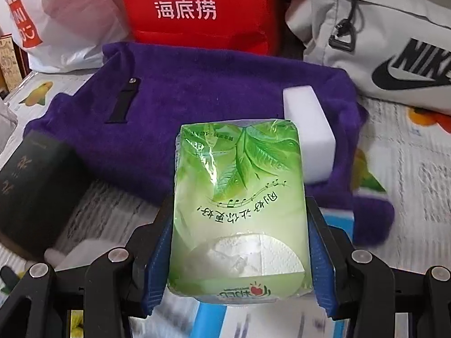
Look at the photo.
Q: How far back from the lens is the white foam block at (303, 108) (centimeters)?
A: The camera is 23.6 cm from the white foam block at (303, 108).
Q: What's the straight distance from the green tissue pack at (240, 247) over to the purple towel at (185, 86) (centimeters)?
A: Close to 29.8 cm.
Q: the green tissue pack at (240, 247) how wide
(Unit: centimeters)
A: The green tissue pack at (240, 247): about 5.0 cm.
